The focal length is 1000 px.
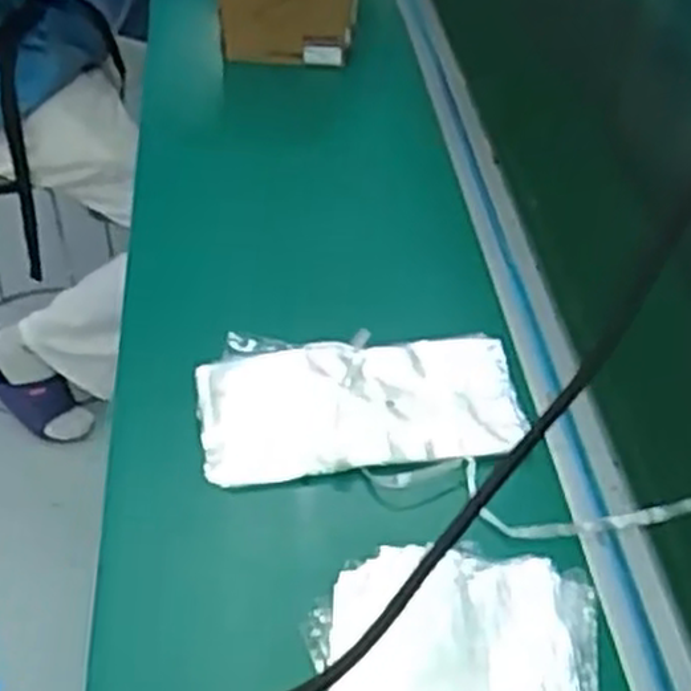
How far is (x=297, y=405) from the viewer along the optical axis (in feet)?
2.285

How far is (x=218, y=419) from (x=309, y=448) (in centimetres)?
7.0

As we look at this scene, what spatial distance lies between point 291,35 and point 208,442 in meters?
0.604

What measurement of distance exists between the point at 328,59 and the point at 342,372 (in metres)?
0.519

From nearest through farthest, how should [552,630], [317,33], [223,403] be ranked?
[552,630] < [223,403] < [317,33]

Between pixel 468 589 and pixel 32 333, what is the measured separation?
1.260m

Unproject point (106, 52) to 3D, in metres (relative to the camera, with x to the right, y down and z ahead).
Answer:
(-0.370, -0.453, 1.586)

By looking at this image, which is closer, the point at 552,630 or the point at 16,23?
the point at 552,630

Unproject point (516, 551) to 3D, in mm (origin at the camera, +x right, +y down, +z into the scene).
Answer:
(108, 130, 624)

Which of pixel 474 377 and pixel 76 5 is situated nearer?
pixel 474 377

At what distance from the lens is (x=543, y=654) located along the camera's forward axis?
551mm

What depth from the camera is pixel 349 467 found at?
0.666 m

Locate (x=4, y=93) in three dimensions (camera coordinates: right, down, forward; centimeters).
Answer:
(-47.1, -34.7, 141.2)

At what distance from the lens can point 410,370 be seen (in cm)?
73.1

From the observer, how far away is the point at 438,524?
0.633 meters

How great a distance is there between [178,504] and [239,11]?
0.650m

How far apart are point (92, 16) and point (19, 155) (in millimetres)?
281

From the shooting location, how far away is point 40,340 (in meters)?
1.676

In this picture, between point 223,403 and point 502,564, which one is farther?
point 223,403

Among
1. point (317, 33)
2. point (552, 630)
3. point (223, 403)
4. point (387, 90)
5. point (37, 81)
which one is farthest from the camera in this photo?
point (37, 81)

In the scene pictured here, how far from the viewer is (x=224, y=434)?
682 mm

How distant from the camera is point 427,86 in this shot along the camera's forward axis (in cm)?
126.9

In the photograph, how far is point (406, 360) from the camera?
74.0 cm
